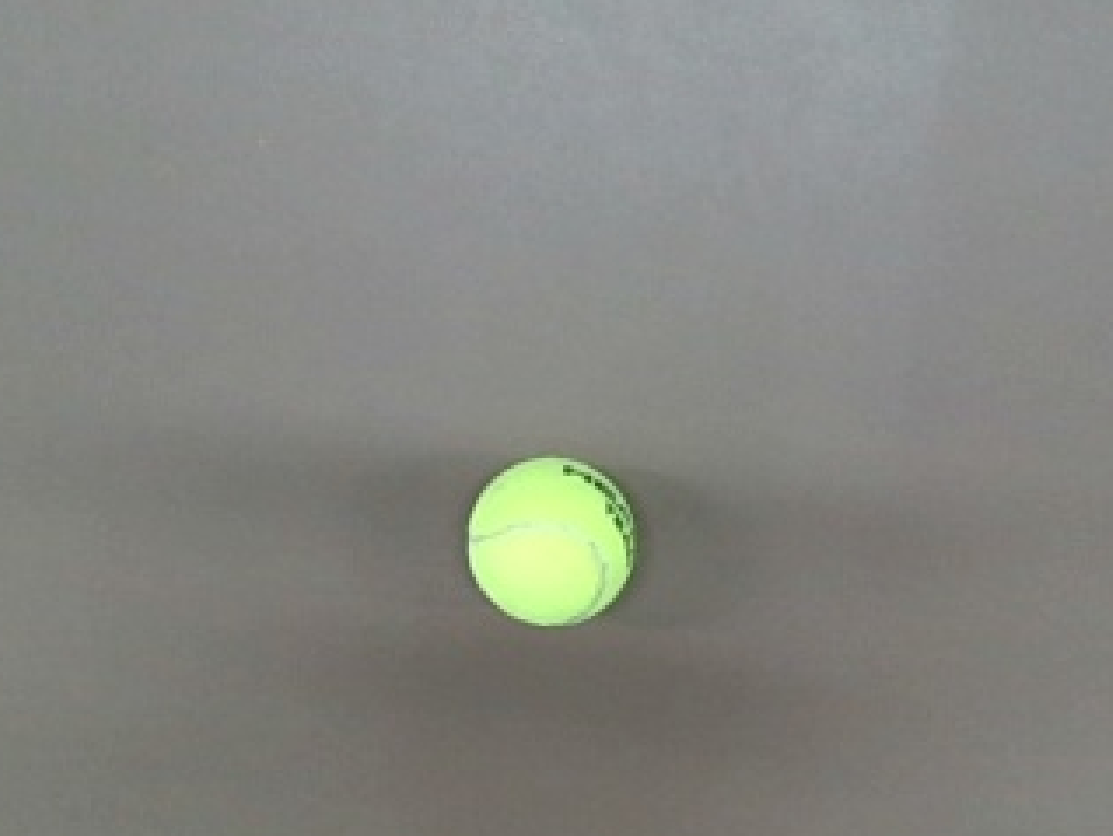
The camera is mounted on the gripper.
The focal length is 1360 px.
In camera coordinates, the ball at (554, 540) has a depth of 490 mm.
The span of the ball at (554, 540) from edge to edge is 63 mm.
